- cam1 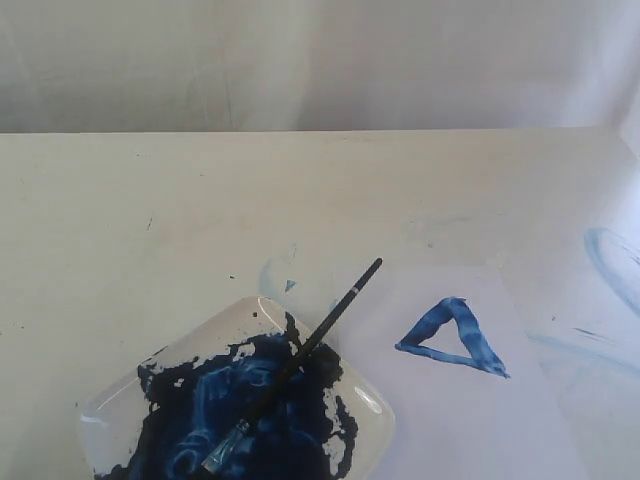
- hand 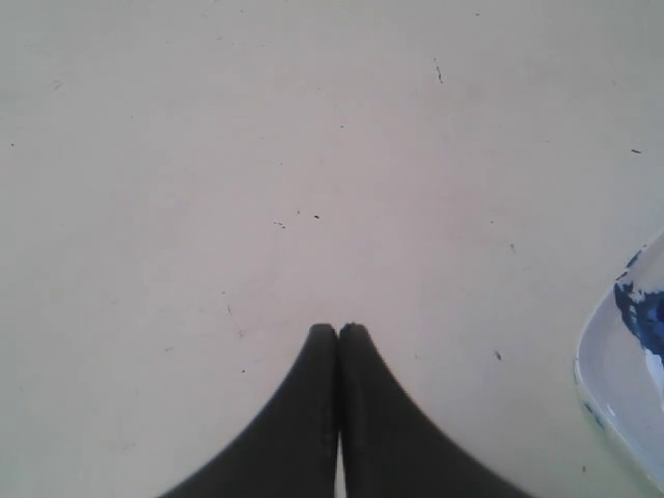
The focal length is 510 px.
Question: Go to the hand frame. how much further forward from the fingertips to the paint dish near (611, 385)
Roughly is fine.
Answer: approx. 9 centimeters

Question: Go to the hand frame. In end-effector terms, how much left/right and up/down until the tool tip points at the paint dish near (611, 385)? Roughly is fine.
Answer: right 12 centimeters, then down 7 centimeters

